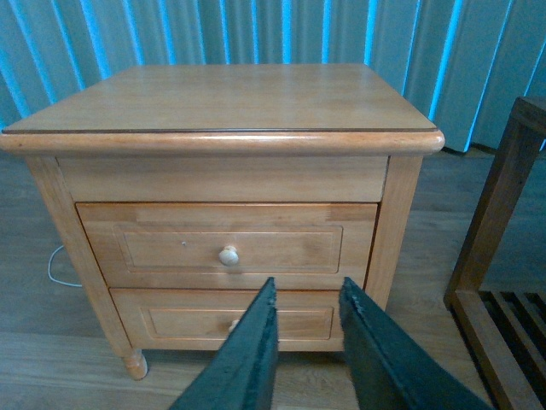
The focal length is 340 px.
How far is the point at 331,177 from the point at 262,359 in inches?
13.05

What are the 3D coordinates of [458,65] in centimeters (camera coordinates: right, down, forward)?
(73.7, -57.2, 134.0)

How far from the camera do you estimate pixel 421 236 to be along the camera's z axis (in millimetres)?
1050

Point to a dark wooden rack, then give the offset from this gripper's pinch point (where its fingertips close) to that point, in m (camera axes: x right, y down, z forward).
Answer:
(477,244), offset (0.407, 0.050, 0.585)

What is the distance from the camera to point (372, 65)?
1.378 metres

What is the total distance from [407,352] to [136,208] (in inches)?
15.69

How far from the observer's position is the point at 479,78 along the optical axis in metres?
1.340

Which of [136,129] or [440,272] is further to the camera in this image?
[440,272]

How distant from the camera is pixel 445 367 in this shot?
672mm

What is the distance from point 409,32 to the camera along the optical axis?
4.253 feet

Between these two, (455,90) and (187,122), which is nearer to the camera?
(187,122)

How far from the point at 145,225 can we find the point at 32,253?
80.5 centimetres

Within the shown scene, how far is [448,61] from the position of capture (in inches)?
53.41

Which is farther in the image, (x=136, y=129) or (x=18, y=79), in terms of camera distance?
(x=18, y=79)

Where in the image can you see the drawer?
[226,244]

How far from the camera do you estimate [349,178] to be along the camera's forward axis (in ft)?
1.267

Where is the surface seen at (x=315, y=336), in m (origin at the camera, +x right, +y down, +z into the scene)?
(0.068, 0.209, 0.554)

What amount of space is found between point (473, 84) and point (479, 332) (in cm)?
109.7

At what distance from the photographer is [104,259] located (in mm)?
462
